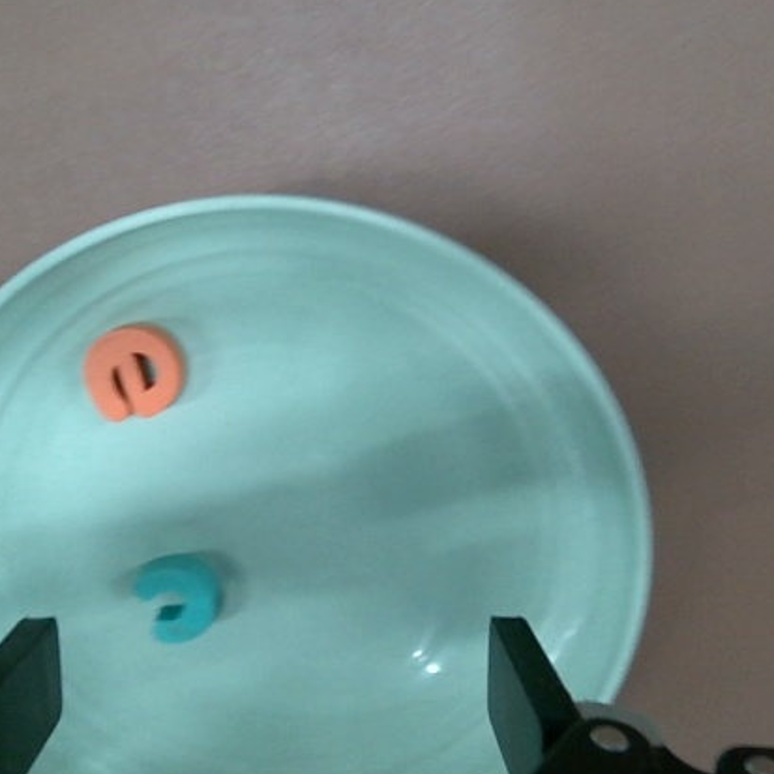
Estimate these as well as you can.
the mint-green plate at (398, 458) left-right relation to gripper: right
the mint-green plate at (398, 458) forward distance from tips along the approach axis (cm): 4
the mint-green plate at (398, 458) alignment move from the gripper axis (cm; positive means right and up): [3, 3]
